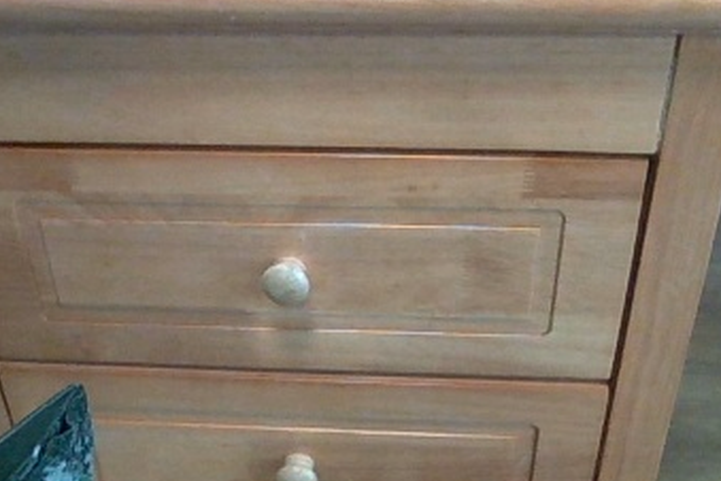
The forward distance from the fingertips along the tool axis to the round knob @ (x=283, y=279) is 30cm.
Seen from the wrist camera, the round knob @ (x=283, y=279) is offset from the fingertips by 5cm left.
The fingertips would draw even with the drawer @ (x=166, y=258) after a forward move of 32cm.
From the hand's current position, the drawer @ (x=166, y=258) is to the left.
